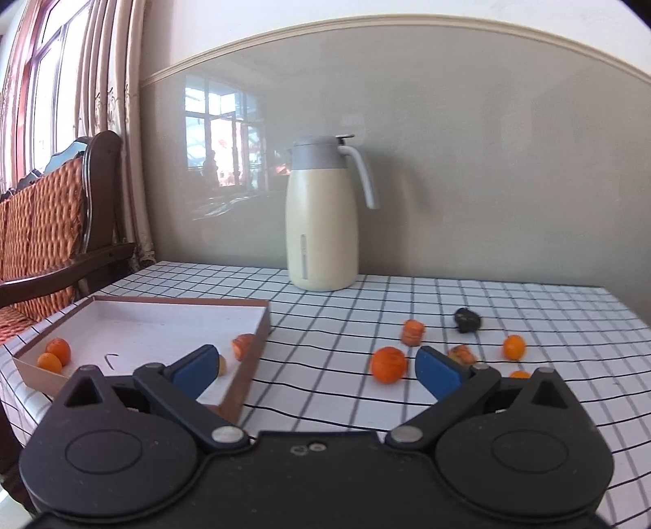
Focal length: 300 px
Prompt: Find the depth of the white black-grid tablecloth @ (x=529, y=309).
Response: About 43 cm

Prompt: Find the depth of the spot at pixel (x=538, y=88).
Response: About 42 cm

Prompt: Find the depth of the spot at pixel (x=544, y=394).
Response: About 7 cm

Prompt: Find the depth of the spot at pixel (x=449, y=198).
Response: About 56 cm

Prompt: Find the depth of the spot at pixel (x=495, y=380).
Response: About 8 cm

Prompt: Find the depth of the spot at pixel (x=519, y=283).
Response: About 53 cm

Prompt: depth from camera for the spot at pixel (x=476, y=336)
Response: About 38 cm

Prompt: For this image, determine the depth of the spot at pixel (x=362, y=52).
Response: About 51 cm

